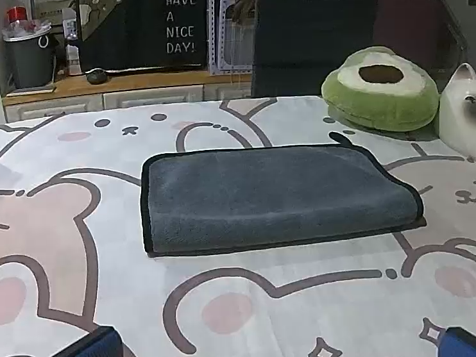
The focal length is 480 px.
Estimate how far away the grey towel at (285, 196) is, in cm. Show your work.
Real size ≈ 30.1 cm
Opposite edges: (140, 207), (411, 187)
Size in pixels = √((411 − 140)² + (207 − 187)²) = 272 px
Distance = focal length × real size ÷ size in pixels = 480 × 30.1 ÷ 272 = 53.1 cm
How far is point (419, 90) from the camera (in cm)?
66.1
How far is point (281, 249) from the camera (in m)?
0.485
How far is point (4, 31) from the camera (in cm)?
189.8
